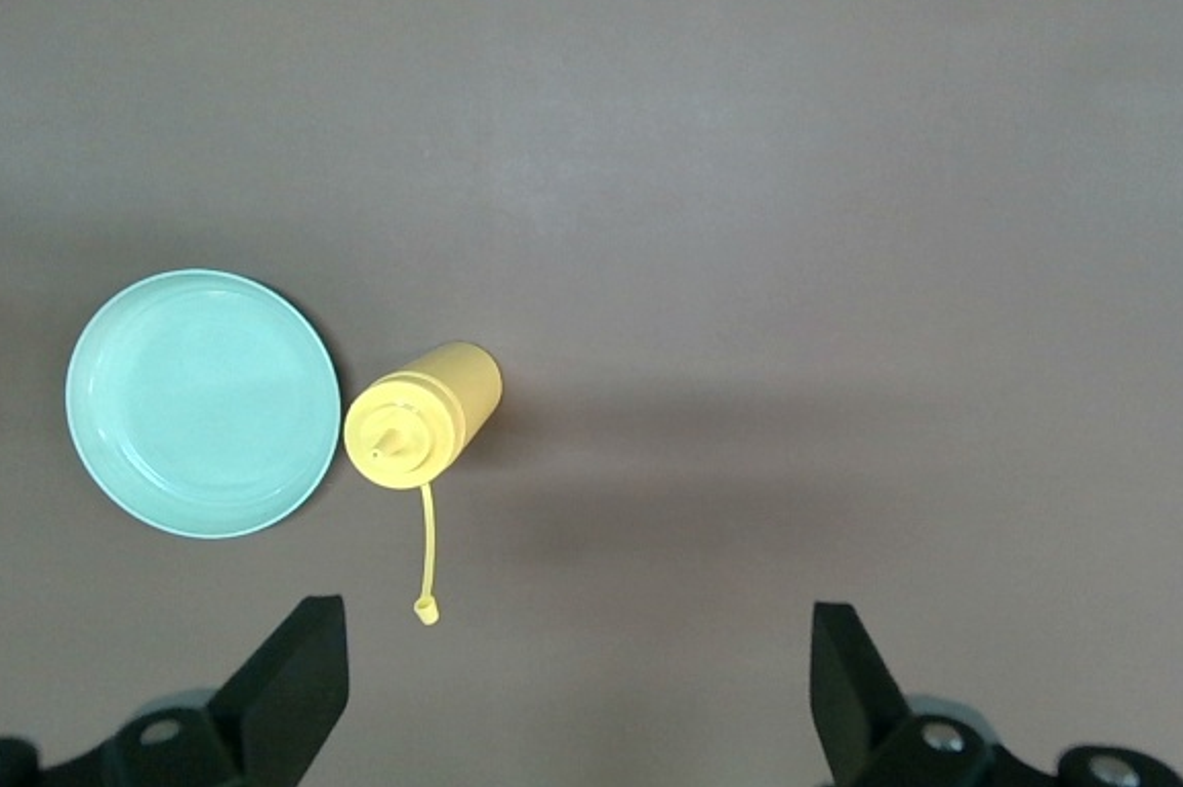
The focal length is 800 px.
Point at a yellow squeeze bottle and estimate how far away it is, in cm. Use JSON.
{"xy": [409, 427], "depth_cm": 42.3}
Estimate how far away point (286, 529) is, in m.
0.606
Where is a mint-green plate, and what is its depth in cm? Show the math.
Pixel: (204, 400)
Opposite edges: (66, 404), (339, 404)
Size in pixels = 339 − 66 = 273 px
Real size ≈ 19.8 cm
Distance = focal length × real size / size in pixels = 800 × 19.8 / 273 = 58.0 cm
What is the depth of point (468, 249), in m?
0.585
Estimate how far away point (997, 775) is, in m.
0.101
